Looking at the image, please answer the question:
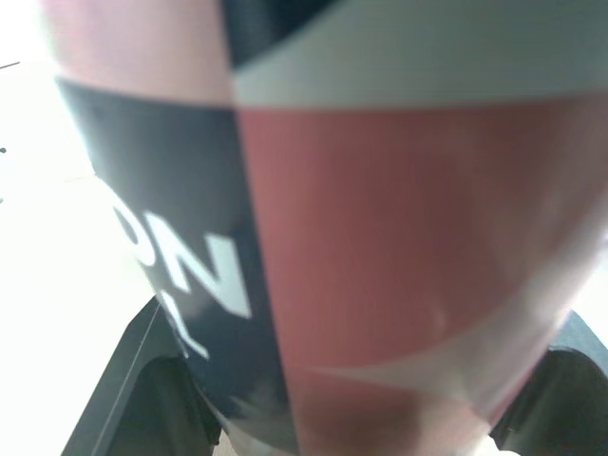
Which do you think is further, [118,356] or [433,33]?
[118,356]

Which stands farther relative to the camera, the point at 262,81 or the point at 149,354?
the point at 149,354

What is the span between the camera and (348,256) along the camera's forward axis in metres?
0.04

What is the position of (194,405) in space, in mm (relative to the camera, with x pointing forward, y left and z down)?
(67, 20, 32)

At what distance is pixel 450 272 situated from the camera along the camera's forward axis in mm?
46

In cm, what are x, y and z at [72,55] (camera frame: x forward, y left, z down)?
(4.2, 2.7, -2.0)

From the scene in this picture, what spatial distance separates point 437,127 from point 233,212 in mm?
24

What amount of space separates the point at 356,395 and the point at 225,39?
0.05 m

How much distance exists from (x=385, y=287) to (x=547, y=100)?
1.05 inches

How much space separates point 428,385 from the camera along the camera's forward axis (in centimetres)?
5.7

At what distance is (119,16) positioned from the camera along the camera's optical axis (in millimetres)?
38

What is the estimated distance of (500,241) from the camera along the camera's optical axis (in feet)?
0.15

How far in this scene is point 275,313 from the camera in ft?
0.17

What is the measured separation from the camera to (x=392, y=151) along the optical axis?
0.04 m

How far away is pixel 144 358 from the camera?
0.06 metres

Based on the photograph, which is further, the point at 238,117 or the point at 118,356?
the point at 118,356
